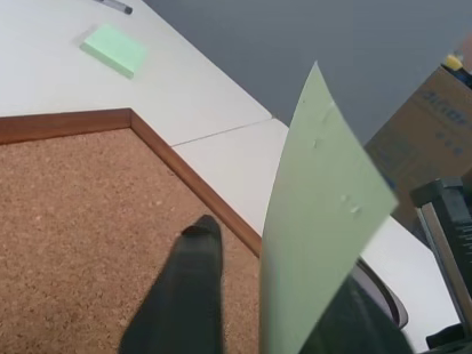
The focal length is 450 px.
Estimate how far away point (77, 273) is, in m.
0.190
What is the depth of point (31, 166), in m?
0.224
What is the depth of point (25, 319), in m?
0.161
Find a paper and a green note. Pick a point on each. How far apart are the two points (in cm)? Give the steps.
Paper: pixel (333, 200), depth ≈ 6.3 cm
Green note: pixel (117, 50), depth ≈ 42.0 cm
Difference in the image plane ≈ 17.3 cm
Depth difference = 42.0 - 6.3 = 35.7 cm
Total distance = sqrt(difference in the image plane^2 + depth difference^2) = sqrt(17.3^2 + 35.7^2) = 39.7 cm
